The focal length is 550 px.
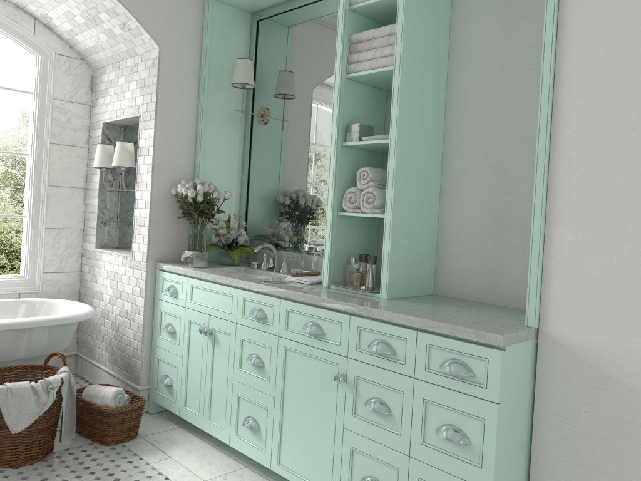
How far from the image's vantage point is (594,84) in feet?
7.43

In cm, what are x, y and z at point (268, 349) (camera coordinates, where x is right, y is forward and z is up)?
(-30, 321, -76)

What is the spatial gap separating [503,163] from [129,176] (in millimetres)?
3201

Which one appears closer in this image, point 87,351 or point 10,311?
point 10,311

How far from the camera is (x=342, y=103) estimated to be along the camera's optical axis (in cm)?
329

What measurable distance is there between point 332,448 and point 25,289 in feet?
10.5

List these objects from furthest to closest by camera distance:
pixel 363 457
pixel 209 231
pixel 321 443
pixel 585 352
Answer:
pixel 209 231, pixel 321 443, pixel 363 457, pixel 585 352

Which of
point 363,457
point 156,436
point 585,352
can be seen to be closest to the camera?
point 585,352

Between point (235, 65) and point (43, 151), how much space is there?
5.92 feet

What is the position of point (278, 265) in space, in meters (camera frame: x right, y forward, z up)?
(-0.30, 4.02, -0.35)

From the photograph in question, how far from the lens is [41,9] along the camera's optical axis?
175 inches

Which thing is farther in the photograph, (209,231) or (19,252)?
(19,252)

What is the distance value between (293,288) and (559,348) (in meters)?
1.44

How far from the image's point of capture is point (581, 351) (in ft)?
7.42

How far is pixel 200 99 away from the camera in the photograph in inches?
171

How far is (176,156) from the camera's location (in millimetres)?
4272

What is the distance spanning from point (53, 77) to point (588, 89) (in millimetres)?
4247

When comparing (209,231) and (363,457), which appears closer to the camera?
(363,457)

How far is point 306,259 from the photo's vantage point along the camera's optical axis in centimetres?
404

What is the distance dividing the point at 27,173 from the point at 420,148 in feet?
11.3

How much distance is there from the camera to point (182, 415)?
12.6 feet

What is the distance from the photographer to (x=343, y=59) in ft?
10.8

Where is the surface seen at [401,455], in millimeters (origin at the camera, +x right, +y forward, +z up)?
(367, 2510, -1079)
